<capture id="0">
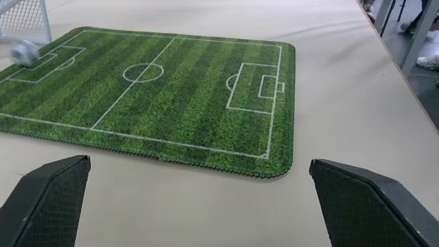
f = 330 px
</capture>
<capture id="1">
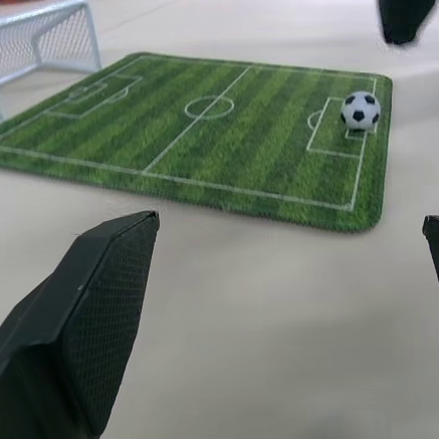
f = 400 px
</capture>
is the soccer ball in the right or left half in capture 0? left
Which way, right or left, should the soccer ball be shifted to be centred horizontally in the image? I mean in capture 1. left
